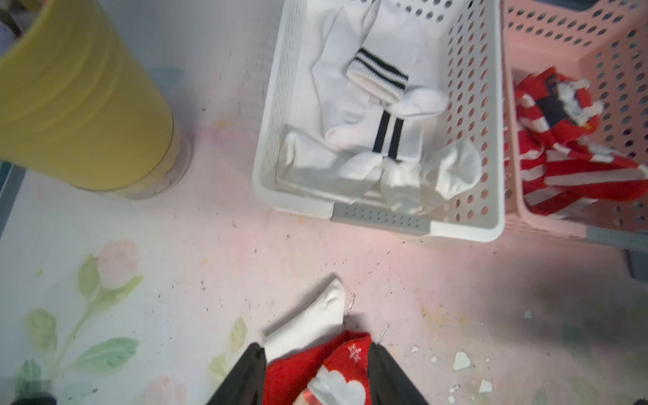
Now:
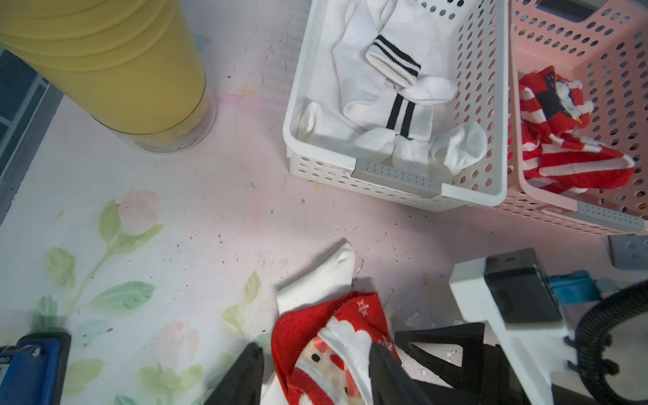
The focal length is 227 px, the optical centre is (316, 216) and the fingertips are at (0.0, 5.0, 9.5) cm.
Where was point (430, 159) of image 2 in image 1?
[422, 180]
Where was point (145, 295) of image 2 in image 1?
[128, 352]
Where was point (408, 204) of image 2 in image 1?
[400, 232]
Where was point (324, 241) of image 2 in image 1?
[312, 277]
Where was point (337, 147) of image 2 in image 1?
[318, 181]
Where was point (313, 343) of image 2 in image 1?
[303, 396]
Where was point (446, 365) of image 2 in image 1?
out of view
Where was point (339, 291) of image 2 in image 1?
[330, 332]
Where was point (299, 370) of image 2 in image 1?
out of view
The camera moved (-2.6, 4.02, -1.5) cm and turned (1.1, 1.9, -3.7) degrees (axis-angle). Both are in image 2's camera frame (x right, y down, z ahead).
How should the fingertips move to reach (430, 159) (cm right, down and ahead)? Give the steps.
In image 1: (422, 180)
Lens distortion: small
Without the rotation = (422, 180) rotated by (-1.1, -1.9, 3.7) degrees = (415, 191)
Disparity in y = 191 - 159 = 32 px
Pixels from centre = 191 - 216 = -25 px
Depth = (focal length * move down - pixels from centre * move ahead) / disparity = (227 * 4.02 - (-25) * (-1.5)) / 32 = (912.54 - 37.5) / 32 = 875.04 / 32 = 27.3 cm
Right of the camera: about 13.7 cm
Down from the camera: about -6.5 cm
From the fingertips = (right, down, depth) - fingertips = (13.7, -6.5, 27.3) - (0.0, 5.0, 9.5) = (13.7, -11.5, 17.8) cm
Would the fingertips close on that exact spot? no
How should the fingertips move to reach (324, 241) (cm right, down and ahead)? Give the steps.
In image 1: (312, 277)
Lens distortion: small
Without the rotation = (312, 277) rotated by (-1.1, -1.9, 3.7) degrees = (300, 281)
Disparity in y = 281 - 241 = 40 px
Pixels from centre = 281 - 216 = 65 px
Depth = (focal length * move down - pixels from centre * move ahead) / disparity = (227 * 4.02 - 65 * (-1.5)) / 40 = (912.54 - (-97.5)) / 40 = 1010.04 / 40 = 25.3 cm
Right of the camera: about 0.9 cm
Down from the camera: about 2.6 cm
From the fingertips = (right, down, depth) - fingertips = (0.9, 2.6, 25.3) - (0.0, 5.0, 9.5) = (0.9, -2.4, 15.8) cm
Would the fingertips close on that exact spot? no
